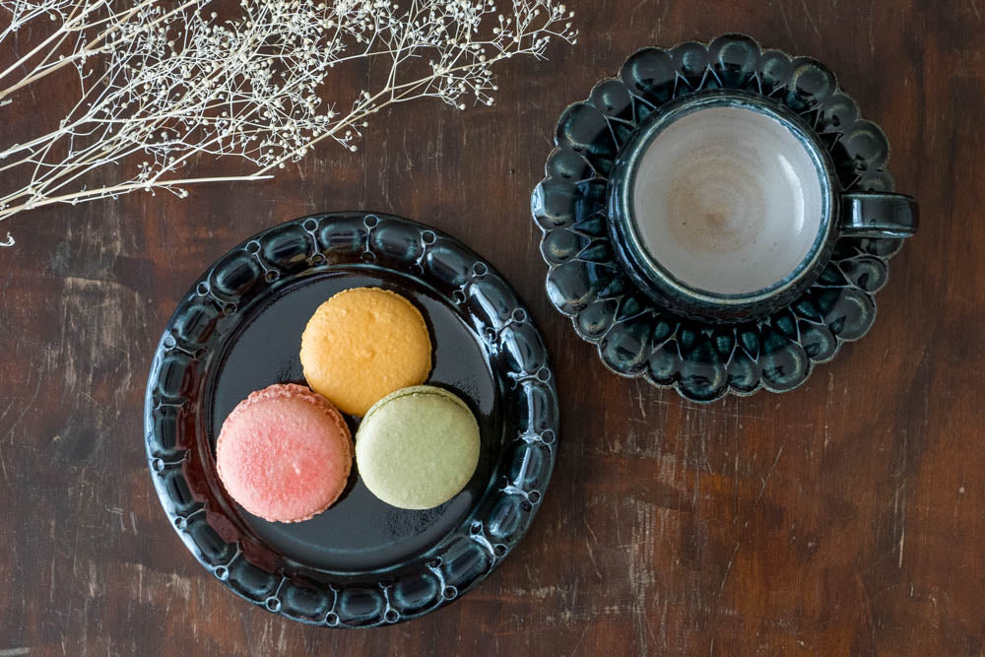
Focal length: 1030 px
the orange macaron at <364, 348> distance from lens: 36.6 centimeters
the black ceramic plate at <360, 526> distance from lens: 37.8 centimeters
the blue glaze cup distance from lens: 34.6 centimeters
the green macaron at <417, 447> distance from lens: 36.2 centimeters
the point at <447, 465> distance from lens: 36.5 centimeters
